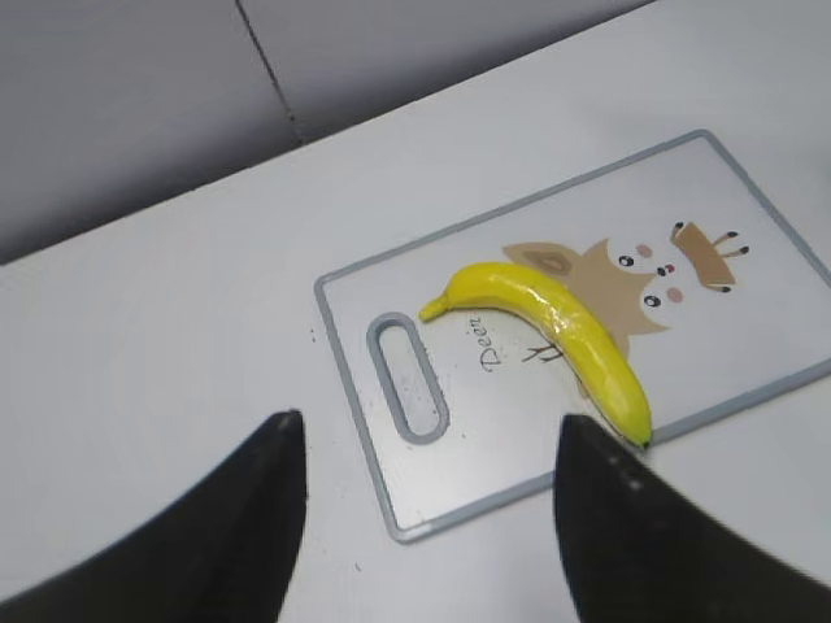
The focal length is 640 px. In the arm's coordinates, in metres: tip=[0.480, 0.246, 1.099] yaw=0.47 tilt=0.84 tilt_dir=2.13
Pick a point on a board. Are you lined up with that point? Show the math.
Board: pixel (766, 278)
Going straight down, the gripper lands at: (471, 580)
Error right in the picture ≈ 0.224 m
Error up in the picture ≈ 0.205 m
Picture right, in the arm's axes = (cos(yaw), sin(yaw)) = (cos(0.47), sin(0.47)) = (0.892, 0.453)
Picture up, in the arm's axes = (-sin(yaw), cos(yaw)) = (-0.453, 0.892)
Move = error right * picture right + error up * picture up = 0.224 * (0.892, 0.453) + 0.205 * (-0.453, 0.892) = (0.107, 0.284) m
Target = tip + move = (0.480, 0.246) + (0.107, 0.284) = (0.587, 0.530) m
Distance to move = sqrt(0.107^2 + 0.284^2) = 0.303 m
Lined up (within 0.02 m)? 0.303 >= 0.02, so no
